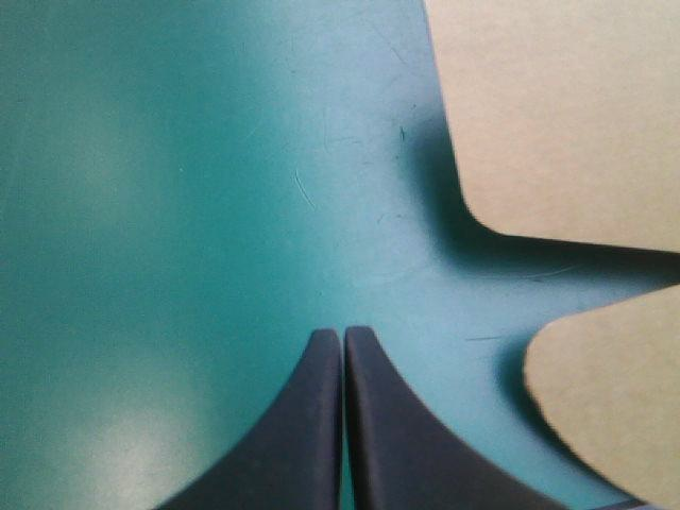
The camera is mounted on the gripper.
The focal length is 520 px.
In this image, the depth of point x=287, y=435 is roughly 7.6 cm.
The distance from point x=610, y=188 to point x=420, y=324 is 8.5 cm.
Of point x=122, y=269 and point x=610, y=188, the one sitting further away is point x=122, y=269.
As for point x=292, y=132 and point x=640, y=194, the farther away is point x=292, y=132.
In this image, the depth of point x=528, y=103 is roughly 19.2 cm.
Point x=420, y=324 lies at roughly 20.9 cm from the camera.
